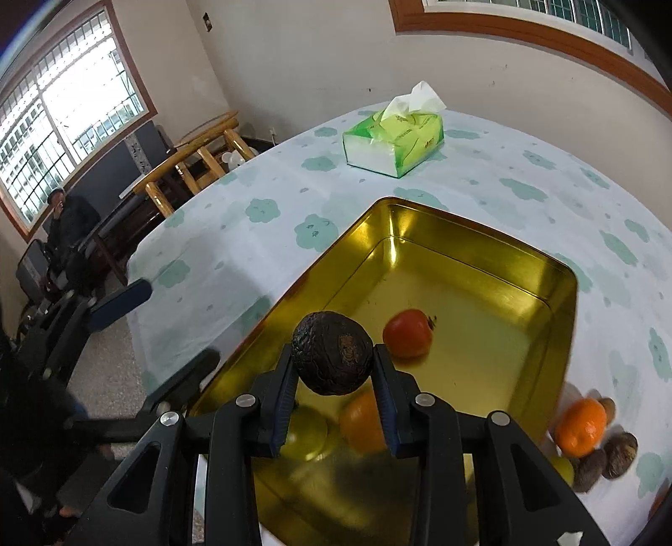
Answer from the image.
In reality, the dark wrinkled fruit seen at x=332, y=349 is 3.4 centimetres wide.
Looking through the camera, the tray seen at x=502, y=302 is about 17.5 centimetres away.
The camera sees the orange seen at x=358, y=419 at a depth of 12.8 centimetres.
Given the green tissue pack seen at x=395, y=139 and the dark wrinkled fruit seen at x=332, y=349, the farther one from the lens is the green tissue pack.
